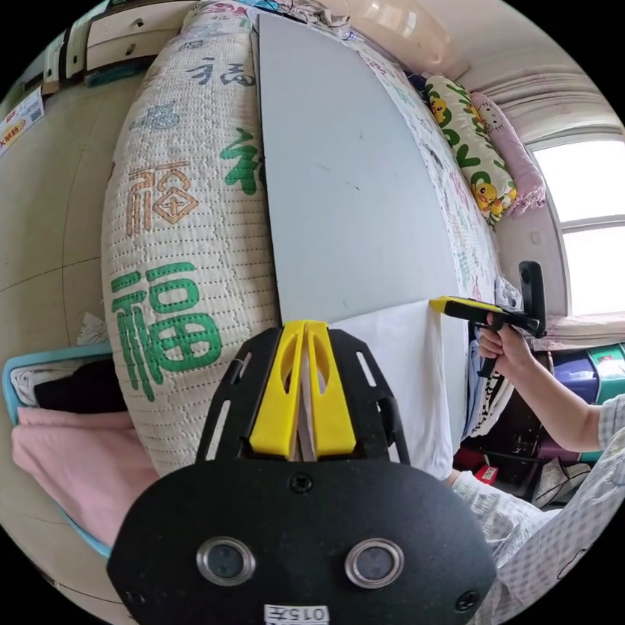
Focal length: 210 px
Looking through the camera, point (333,314) is about 30.1 centimeters away.
A straight line from point (326,177) to point (327,252) would be 14.6 centimeters long.
The depth of point (431,243) is 52.2 centimeters.
Point (369,318) appears at a camera distance of 31.8 centimeters.
